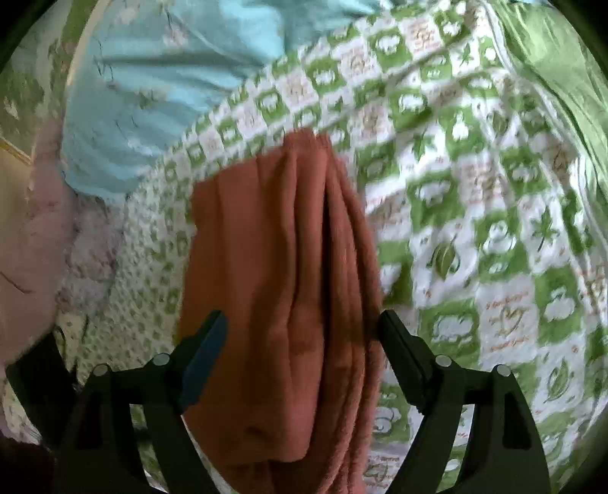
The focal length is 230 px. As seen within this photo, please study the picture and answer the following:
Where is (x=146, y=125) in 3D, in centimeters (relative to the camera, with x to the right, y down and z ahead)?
(-30.0, -24.1, 32.9)

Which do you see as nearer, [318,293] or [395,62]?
[318,293]

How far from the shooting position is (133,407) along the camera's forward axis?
302 mm

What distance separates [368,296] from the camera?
0.415ft

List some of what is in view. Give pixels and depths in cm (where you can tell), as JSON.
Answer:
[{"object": "pink quilted cover", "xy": [34, 235]}, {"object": "pale blue sheet", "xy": [159, 87], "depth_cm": 25.9}, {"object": "orange cloth", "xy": [288, 288], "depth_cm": 13.9}, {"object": "plain green fabric", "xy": [551, 76]}]

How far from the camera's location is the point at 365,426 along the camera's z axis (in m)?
0.096

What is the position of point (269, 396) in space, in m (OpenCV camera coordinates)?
(-0.018, 0.081, 0.110)

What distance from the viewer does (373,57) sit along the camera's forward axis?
0.175 metres

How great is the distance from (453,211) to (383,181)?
0.060 meters

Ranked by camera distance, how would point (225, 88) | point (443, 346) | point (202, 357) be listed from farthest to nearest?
point (225, 88), point (443, 346), point (202, 357)

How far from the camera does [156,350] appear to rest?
30.8cm

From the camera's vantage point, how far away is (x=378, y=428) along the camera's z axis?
0.113 m

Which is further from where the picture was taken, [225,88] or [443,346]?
[225,88]

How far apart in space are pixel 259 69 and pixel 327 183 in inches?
8.88

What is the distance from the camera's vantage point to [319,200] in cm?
15.2

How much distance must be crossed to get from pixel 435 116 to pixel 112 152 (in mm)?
610

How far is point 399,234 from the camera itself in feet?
0.499

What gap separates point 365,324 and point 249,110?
0.959 ft
